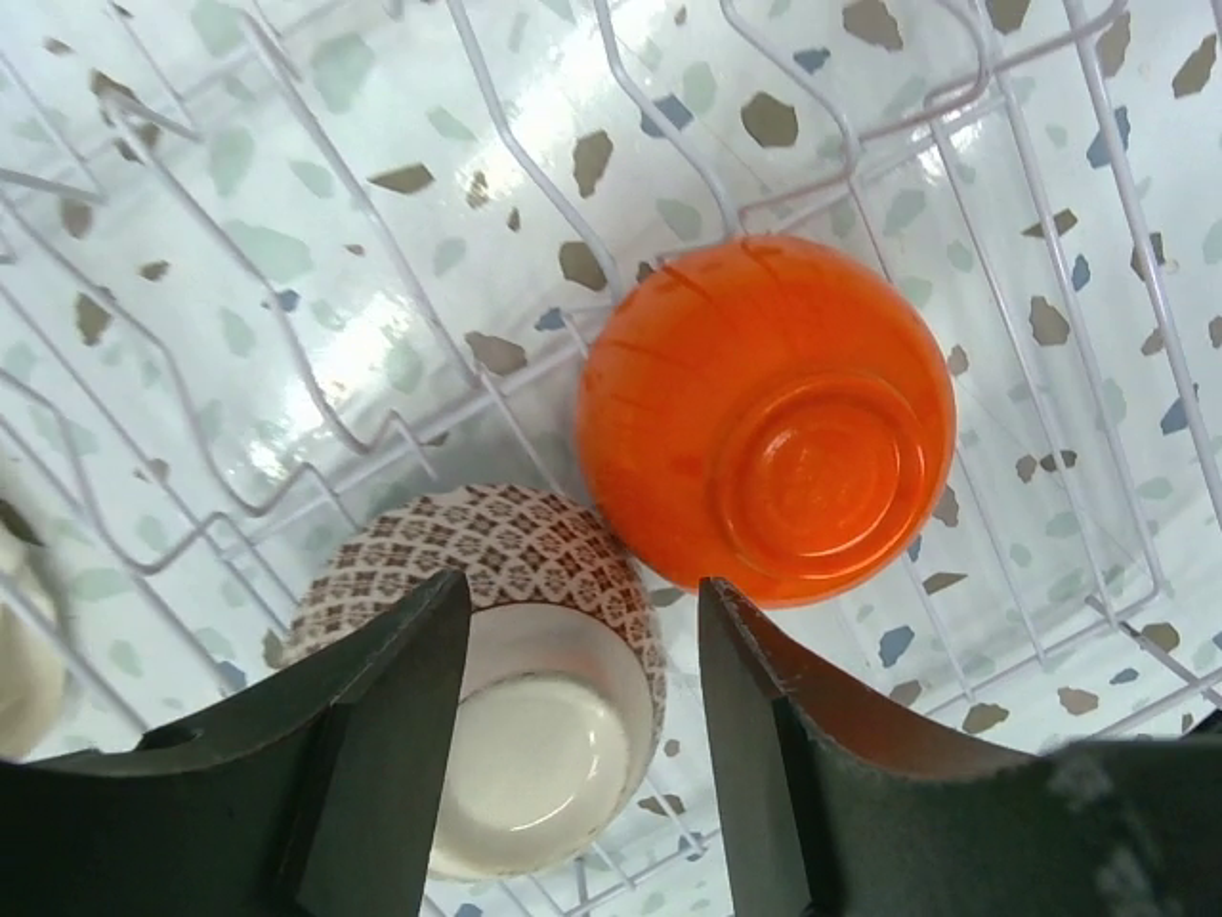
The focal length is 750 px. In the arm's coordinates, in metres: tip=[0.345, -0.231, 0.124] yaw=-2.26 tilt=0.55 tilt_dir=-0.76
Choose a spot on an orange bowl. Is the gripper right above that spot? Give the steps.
Orange bowl: at (766, 402)
Where the gripper would land: (579, 469)
Offset right in the image ≈ 0.043 m
Offset up in the image ≈ 0.031 m
Image right, in the arm's axes = (cos(yaw), sin(yaw)) = (cos(-2.26), sin(-2.26)) = (-0.636, -0.772)
Image up, in the arm's axes = (-sin(yaw), cos(yaw)) = (0.772, -0.636)
Move = offset right · image right + offset up · image up = 0.043 · (-0.636, -0.772) + 0.031 · (0.772, -0.636) = (-0.003, -0.053) m
Goal = tip + move = (0.345, -0.231) + (-0.003, -0.053) = (0.342, -0.284) m
Length of the move = √((-0.003)² + (-0.053)²) = 0.053 m
Lined up (within 0.02 m)? 0.053 ≥ 0.02, so no
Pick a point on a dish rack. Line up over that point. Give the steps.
Dish rack: at (252, 358)
Where the gripper would land: (579, 469)
Offset right in the image ≈ -0.104 m
Offset up in the image ≈ 0.028 m
Image right, in the arm's axes = (cos(yaw), sin(yaw)) = (cos(-2.26), sin(-2.26)) = (-0.636, -0.772)
Image up, in the arm's axes = (-sin(yaw), cos(yaw)) = (0.772, -0.636)
Move = offset right · image right + offset up · image up = -0.104 · (-0.636, -0.772) + 0.028 · (0.772, -0.636) = (0.088, 0.062) m
Goal = tip + move = (0.345, -0.231) + (0.088, 0.062) = (0.433, -0.169) m
Length of the move = √(0.088² + 0.062²) = 0.108 m
Lined up before the move (within 0.02 m)? 0.108 ≥ 0.02, so no
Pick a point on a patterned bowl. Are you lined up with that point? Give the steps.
Patterned bowl: at (562, 705)
Where the gripper would land: (579, 469)
Offset right in the image ≈ -0.005 m
Offset up in the image ≈ -0.040 m
Image right, in the arm's axes = (cos(yaw), sin(yaw)) = (cos(-2.26), sin(-2.26)) = (-0.636, -0.772)
Image up, in the arm's axes = (-sin(yaw), cos(yaw)) = (0.772, -0.636)
Move = offset right · image right + offset up · image up = -0.005 · (-0.636, -0.772) + (-0.040) · (0.772, -0.636) = (-0.028, 0.029) m
Goal = tip + move = (0.345, -0.231) + (-0.028, 0.029) = (0.317, -0.202) m
Length of the move = √((-0.028)² + 0.029²) = 0.040 m
Lined up (within 0.02 m)? 0.040 ≥ 0.02, so no
